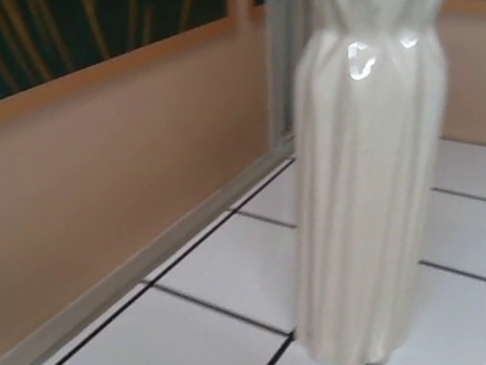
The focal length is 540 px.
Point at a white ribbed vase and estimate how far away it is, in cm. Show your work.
Location: (367, 152)
Endpoints: (296, 144), (434, 154)
Size in the image = √((434 - 296)² + (154 - 144)²) = 138 px
Real size ≈ 5.5 cm
Distance from the camera = focal length × real size / size in the image = 540 × 5.5 / 138 = 21.5 cm
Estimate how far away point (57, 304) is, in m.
0.376
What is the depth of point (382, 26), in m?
0.180
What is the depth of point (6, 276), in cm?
32.9
